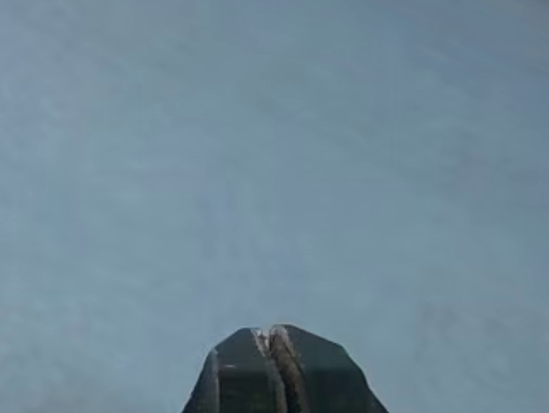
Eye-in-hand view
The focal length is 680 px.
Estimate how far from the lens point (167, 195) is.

7.5 inches.

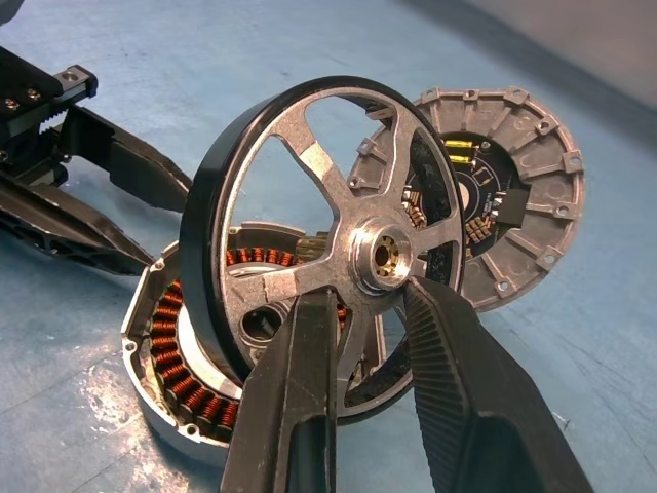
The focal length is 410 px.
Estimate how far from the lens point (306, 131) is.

3.8 inches.

